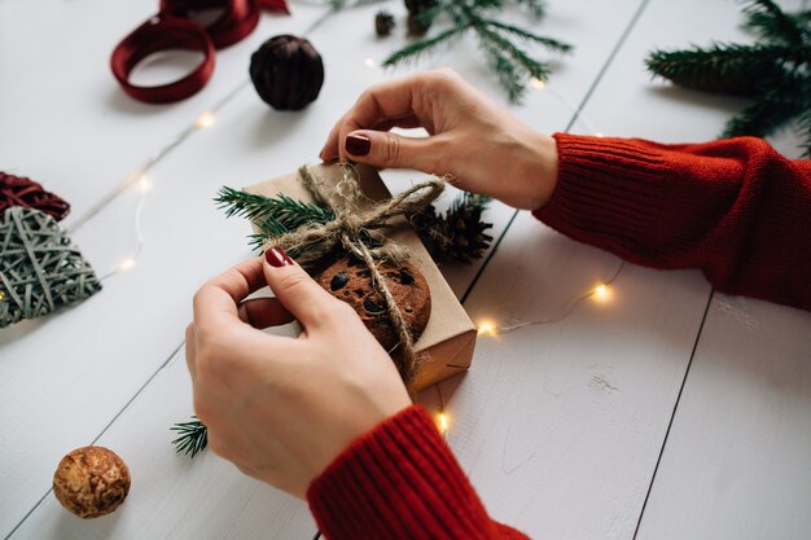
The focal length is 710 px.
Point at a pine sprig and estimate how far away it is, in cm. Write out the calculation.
Position in the image: (271, 213)
Opposite edges: (214, 201), (334, 218)
Size in pixels = √((334 − 214)² + (218 − 201)²) = 121 px
Physical size ≈ 7.0 cm
Depth = focal length × physical size ÷ size in pixels = 710 × 7.0 ÷ 121 = 41.1 cm
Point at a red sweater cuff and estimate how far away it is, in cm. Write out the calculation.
Position in the image: (606, 192)
Opposite edges: (559, 171), (658, 214)
Size in pixels = √((658 − 559)² + (214 − 171)²) = 108 px
Physical size ≈ 6.9 cm
Depth = focal length × physical size ÷ size in pixels = 710 × 6.9 ÷ 108 = 45.4 cm
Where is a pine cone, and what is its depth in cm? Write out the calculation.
Position in the image: (455, 229)
Opposite edges: (417, 232), (491, 227)
Size in pixels = √((491 − 417)² + (232 − 227)²) = 74 px
Physical size ≈ 4.6 cm
Depth = focal length × physical size ÷ size in pixels = 710 × 4.6 ÷ 74 = 44.1 cm
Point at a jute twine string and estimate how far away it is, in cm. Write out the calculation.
Position in the image: (362, 237)
Opposite edges: (307, 167), (416, 364)
Size in pixels = √((416 − 307)² + (364 − 167)²) = 225 px
Physical size ≈ 12.7 cm
Depth = focal length × physical size ÷ size in pixels = 710 × 12.7 ÷ 225 = 40.1 cm
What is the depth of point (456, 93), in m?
0.442
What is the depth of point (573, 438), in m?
0.410
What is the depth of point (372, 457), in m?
0.319
